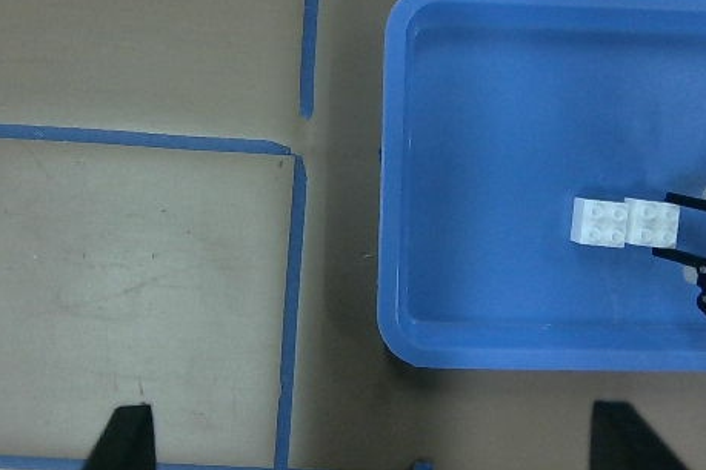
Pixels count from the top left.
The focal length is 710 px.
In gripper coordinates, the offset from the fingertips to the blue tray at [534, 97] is 14.3 centimeters to the right, 6.1 centimeters up and 36.7 centimeters forward.
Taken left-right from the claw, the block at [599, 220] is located 18.4 centimeters to the right.
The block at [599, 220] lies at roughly 50.2 centimeters from the camera.
